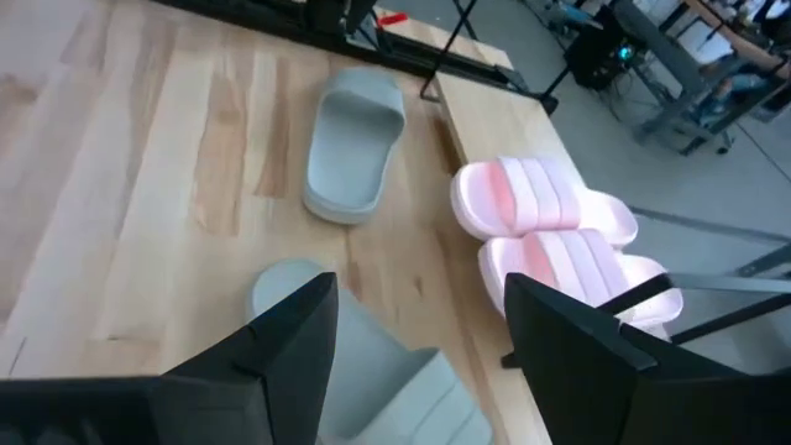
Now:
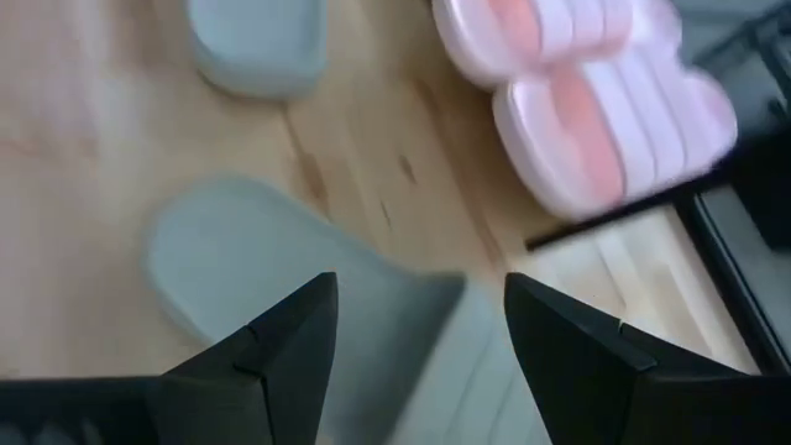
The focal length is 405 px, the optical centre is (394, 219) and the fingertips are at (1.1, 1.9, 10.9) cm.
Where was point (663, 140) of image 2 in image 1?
[595, 292]
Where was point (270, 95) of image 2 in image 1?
[340, 222]
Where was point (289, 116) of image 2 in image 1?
[349, 236]
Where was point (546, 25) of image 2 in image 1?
[521, 207]
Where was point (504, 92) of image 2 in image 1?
[487, 243]
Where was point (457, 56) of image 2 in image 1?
[461, 217]
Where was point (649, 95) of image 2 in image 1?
[587, 261]
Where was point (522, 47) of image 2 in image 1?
[505, 218]
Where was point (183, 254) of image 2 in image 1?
[271, 295]
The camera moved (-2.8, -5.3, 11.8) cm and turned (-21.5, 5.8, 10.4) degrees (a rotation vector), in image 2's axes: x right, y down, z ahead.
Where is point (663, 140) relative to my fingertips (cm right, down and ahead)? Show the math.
Same point in image 1: (595, 292)
Lens distortion: small
Without the rotation = (595, 292) rotated by (21.5, -5.8, -10.4) degrees = (545, 106)
Shift in x = 545 - 663 = -118 px
Pixels from centre = 545 - 394 = 151 px
Depth = (focal length * move right - pixels from centre * move ahead) / shift = (405 * (-2.8) - 151 * 11.8) / (-118) = (-1134 - 1781.8) / (-118) = -2915.8 / (-118) = 24.7 cm
Right of the camera ≈ 16.6 cm
Down from the camera ≈ -4.9 cm
Offset = (right, down, depth) - fingertips = (16.6, -4.9, 24.7) - (1.1, 1.9, 10.9) = (15.5, -6.8, 13.8) cm
Would closing now pinch that exact spot? no
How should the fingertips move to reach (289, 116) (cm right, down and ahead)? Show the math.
Same point in image 1: (349, 236)
Lens distortion: small
Without the rotation = (349, 236) rotated by (21.5, -5.8, -10.4) degrees = (293, 91)
Shift in y = 91 - 116 = -25 px
Pixels from centre = 91 - 219 = -128 px
Depth = (focal length * move down - pixels from centre * move ahead) / shift = (405 * (-5.3) - (-128) * 11.8) / (-25) = (-2146.5 - (-1510.4)) / (-25) = -636.1 / (-25) = 25.4 cm
Right of the camera = (x - centre x) * depth / focal length = (289 - 394) * 25.4 / 405 = -6.6 cm
Down from the camera = (y - centre y) * depth / focal length = (116 - 219) * 25.4 / 405 = -6.5 cm
Offset = (right, down, depth) - fingertips = (-6.6, -6.5, 25.4) - (1.1, 1.9, 10.9) = (-7.7, -8.4, 14.5) cm
Would closing now pinch that exact spot? no
